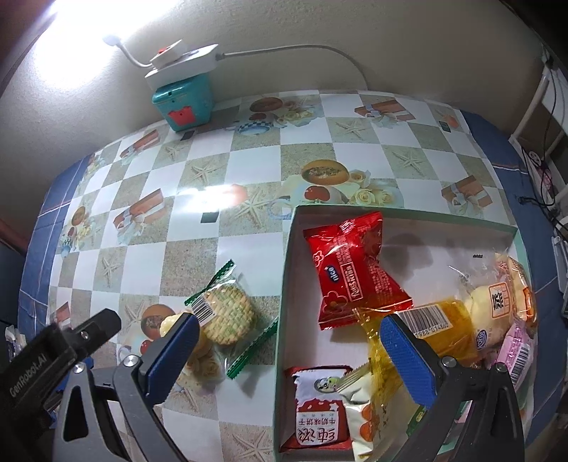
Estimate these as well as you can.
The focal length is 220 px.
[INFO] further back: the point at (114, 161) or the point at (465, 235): the point at (114, 161)
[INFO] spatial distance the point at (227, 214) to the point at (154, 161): 18 cm
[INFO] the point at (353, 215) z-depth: 19 cm
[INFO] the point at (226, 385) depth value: 16 cm
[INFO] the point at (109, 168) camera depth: 29 cm
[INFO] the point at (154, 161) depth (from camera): 27 cm
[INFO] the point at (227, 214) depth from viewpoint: 22 cm
